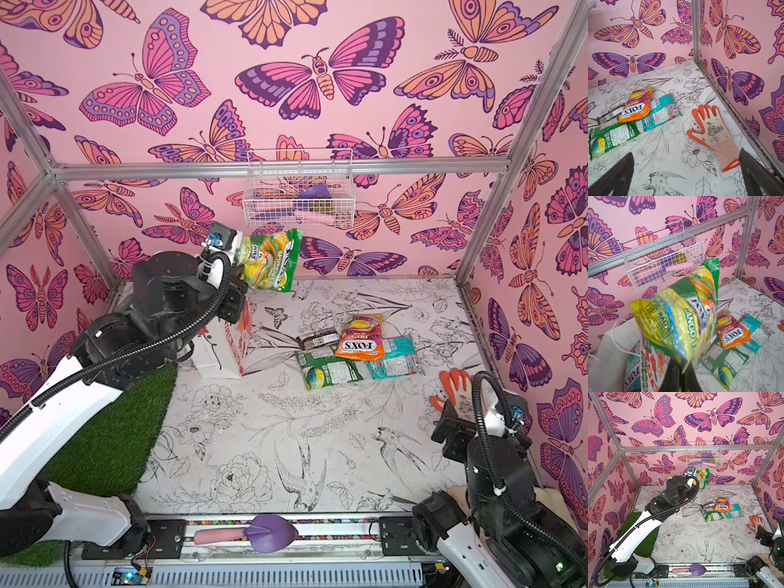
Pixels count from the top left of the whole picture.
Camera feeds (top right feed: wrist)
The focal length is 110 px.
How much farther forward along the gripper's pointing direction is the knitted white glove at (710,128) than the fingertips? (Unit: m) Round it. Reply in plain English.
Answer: The fingertips would draw level with the knitted white glove at (710,128) after a forward move of 0.23m.
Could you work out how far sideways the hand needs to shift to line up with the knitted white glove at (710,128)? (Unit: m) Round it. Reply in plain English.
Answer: Lining my fingers up with the knitted white glove at (710,128) takes a sideways move of 0.09m to the right.
